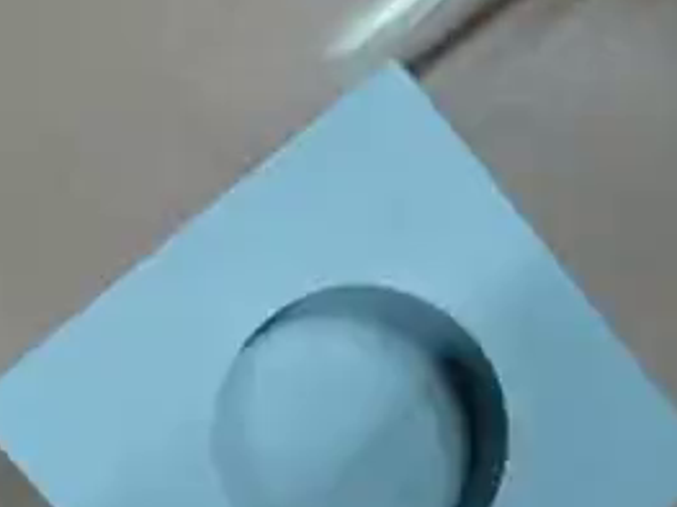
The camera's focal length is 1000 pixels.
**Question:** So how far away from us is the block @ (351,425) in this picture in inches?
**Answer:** 6.8 in.

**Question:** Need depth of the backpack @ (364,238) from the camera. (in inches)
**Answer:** I can't find the backpack in this picture.

